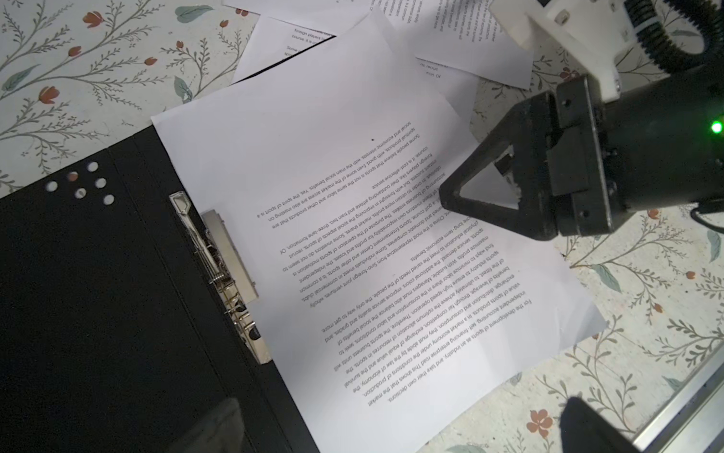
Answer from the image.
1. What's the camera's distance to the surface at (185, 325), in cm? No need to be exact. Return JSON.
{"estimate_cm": 25}
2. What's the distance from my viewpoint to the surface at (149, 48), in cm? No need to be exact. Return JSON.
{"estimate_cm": 31}
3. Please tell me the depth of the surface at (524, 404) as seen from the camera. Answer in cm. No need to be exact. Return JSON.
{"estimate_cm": 23}
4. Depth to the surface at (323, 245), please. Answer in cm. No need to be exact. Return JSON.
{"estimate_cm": 26}
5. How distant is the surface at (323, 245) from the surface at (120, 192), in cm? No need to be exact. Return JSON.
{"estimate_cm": 16}
